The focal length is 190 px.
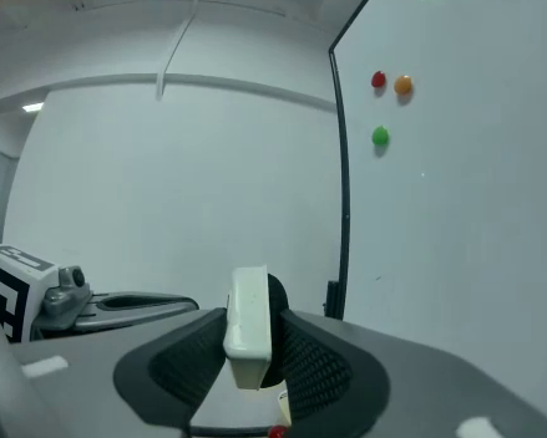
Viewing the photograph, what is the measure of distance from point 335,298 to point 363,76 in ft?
1.316

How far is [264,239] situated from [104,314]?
32.19 inches

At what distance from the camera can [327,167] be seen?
105.3 cm

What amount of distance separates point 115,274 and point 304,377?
103.8 cm

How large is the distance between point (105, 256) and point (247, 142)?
95.0cm

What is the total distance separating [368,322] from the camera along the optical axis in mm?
235

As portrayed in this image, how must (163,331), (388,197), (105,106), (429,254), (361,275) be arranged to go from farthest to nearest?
1. (105,106)
2. (361,275)
3. (388,197)
4. (429,254)
5. (163,331)

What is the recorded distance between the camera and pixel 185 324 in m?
0.082

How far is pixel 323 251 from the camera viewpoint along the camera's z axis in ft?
3.206

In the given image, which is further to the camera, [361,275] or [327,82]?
[327,82]

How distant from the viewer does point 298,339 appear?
85 mm

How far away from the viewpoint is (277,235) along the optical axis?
93.4 cm

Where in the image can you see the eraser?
[249, 325]

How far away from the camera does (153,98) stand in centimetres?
87.4

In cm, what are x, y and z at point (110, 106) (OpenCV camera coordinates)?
(-97.9, -69.5, 80.7)

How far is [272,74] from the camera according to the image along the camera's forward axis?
1003 mm

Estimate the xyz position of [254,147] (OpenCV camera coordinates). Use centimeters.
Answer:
(-9.8, -38.5, 96.9)

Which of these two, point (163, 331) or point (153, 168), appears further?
point (153, 168)
